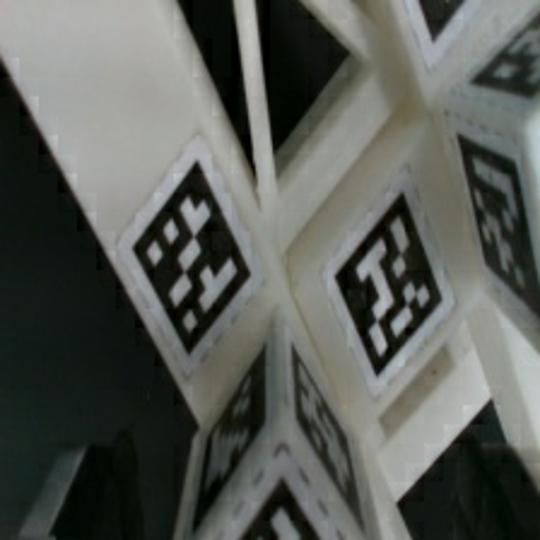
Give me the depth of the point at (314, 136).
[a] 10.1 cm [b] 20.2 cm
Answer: a
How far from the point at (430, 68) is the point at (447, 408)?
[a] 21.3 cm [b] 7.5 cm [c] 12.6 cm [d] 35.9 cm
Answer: c
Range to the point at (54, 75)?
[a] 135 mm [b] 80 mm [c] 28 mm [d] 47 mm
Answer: b
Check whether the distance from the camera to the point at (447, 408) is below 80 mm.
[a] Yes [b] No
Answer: b
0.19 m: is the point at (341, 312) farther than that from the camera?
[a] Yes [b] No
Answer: b
